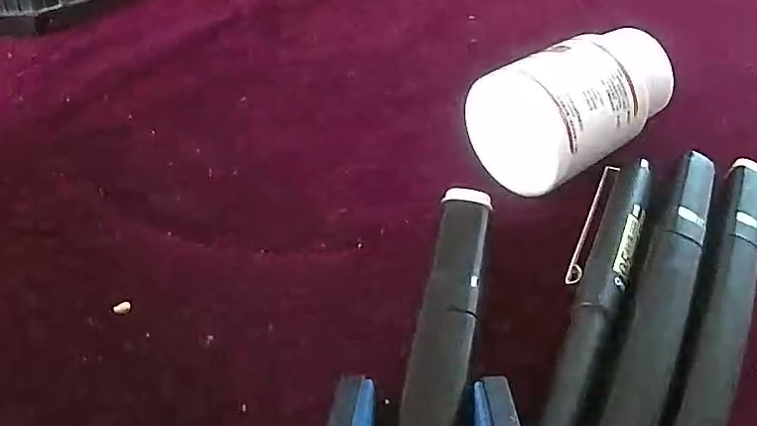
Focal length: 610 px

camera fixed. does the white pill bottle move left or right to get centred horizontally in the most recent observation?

left

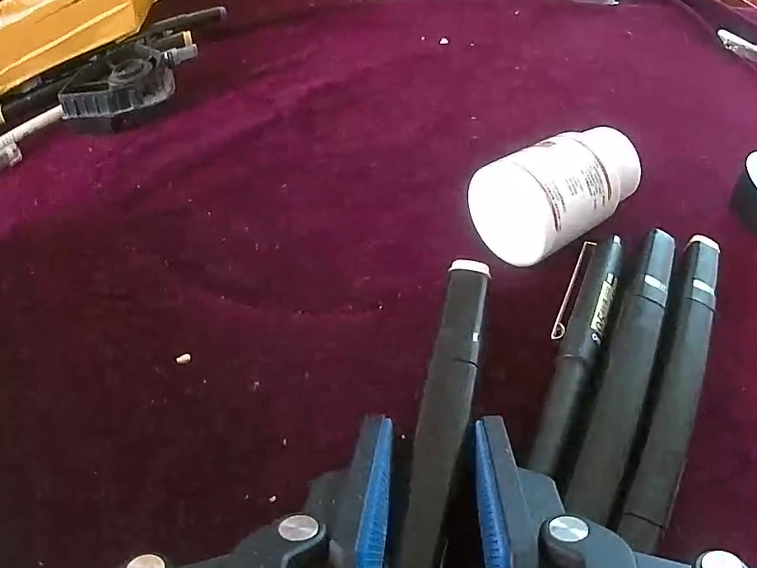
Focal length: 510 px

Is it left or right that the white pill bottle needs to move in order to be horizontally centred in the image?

left

